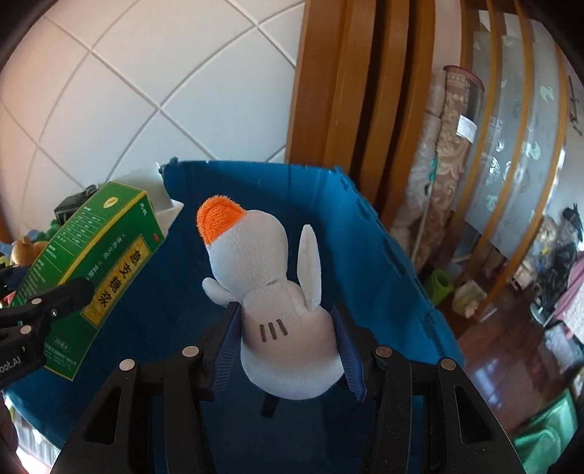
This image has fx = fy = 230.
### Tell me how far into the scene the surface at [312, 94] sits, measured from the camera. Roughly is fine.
It's roughly 56 centimetres from the lens.

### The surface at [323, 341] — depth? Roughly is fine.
About 10 centimetres from the camera.

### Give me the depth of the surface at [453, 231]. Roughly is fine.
Depth: 102 centimetres.

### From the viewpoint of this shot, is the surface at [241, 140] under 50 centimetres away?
no

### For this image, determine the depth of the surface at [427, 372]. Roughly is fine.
Approximately 6 centimetres.

